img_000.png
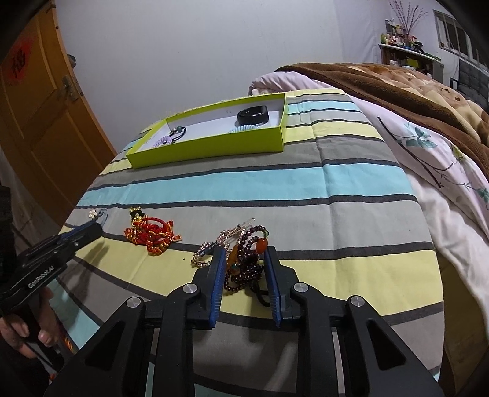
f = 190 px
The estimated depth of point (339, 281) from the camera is 108 mm.
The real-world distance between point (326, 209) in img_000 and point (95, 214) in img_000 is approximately 327 mm.
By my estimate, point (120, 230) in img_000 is 204 mm from the camera.
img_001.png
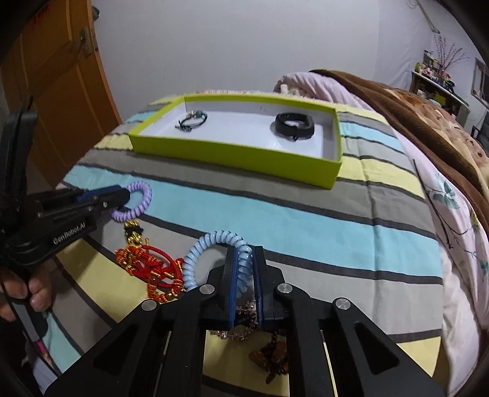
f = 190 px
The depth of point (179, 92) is 1069 mm.
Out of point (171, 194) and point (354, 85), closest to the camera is point (171, 194).
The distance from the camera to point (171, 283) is 125 mm.
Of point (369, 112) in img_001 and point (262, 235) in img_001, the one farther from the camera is point (369, 112) in img_001.
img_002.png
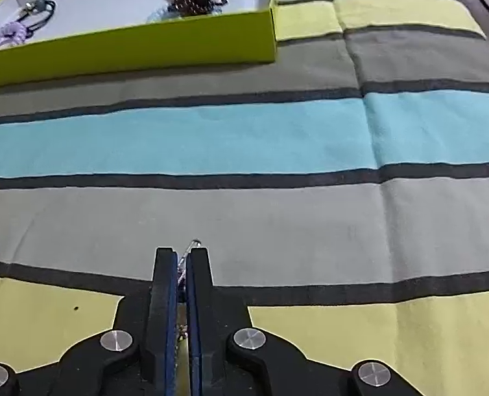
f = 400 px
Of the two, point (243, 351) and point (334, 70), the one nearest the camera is point (243, 351).
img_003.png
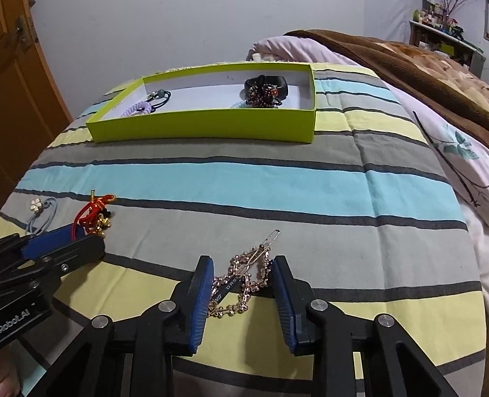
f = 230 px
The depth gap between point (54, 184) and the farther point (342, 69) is 118 mm.
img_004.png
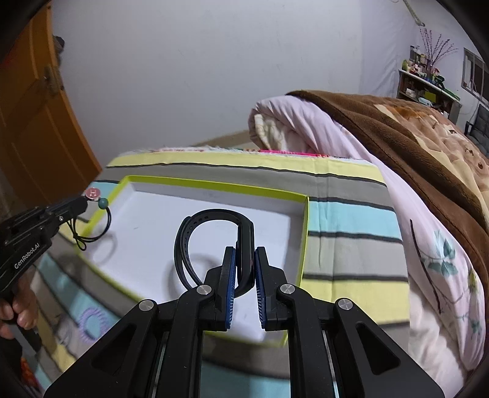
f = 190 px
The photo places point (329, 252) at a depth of 183 mm.
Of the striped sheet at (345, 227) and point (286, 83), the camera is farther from point (286, 83).
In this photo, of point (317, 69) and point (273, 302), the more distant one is point (317, 69).
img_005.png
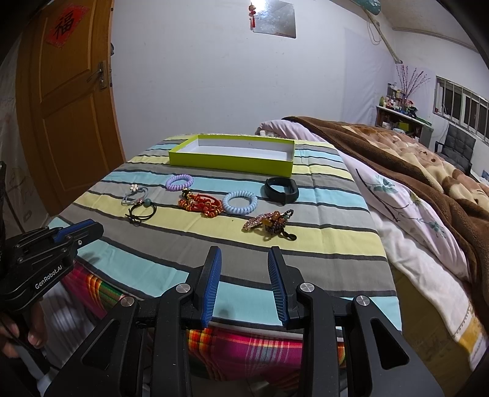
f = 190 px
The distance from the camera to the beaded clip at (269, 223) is 231 mm.
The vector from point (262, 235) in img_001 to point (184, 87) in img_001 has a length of 1288 mm.
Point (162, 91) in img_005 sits 1122 mm from the camera.
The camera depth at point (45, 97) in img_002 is 231 mm.
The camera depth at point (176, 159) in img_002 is 186 mm.
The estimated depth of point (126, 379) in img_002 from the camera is 72 mm.
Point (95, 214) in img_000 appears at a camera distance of 240 mm.
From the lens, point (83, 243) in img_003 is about 120 mm away.
